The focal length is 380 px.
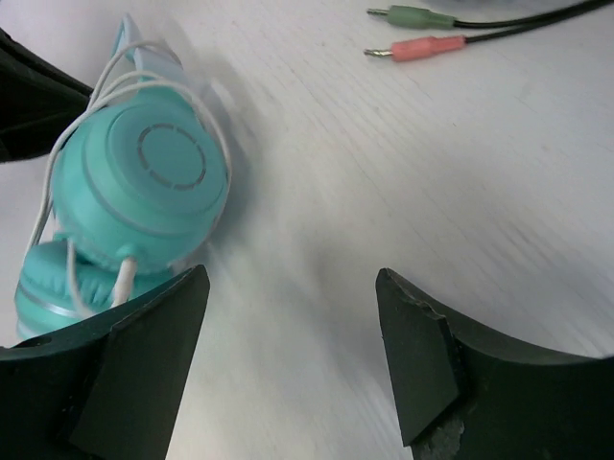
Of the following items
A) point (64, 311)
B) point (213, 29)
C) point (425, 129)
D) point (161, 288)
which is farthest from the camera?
point (213, 29)

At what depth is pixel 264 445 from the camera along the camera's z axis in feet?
0.67

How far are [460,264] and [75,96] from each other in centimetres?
27.7

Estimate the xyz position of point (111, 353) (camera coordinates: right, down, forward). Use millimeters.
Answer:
(-41, 25, 78)

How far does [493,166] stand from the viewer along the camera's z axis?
16.4 cm

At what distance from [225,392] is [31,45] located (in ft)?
1.50

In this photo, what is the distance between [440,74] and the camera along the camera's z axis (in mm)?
182

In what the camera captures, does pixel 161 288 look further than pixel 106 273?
No

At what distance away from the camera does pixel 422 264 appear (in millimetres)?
174

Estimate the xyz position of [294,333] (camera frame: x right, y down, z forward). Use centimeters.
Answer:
(-0.7, 5.3, 20.3)

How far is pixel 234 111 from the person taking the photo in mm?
248

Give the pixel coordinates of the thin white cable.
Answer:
[123, 278]

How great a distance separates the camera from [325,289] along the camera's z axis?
197 millimetres

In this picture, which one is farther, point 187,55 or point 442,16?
point 187,55

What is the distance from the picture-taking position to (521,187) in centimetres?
15.8

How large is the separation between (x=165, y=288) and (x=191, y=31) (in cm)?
24.3

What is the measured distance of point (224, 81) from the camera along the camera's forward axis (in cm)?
25.7

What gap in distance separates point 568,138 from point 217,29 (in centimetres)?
23.4
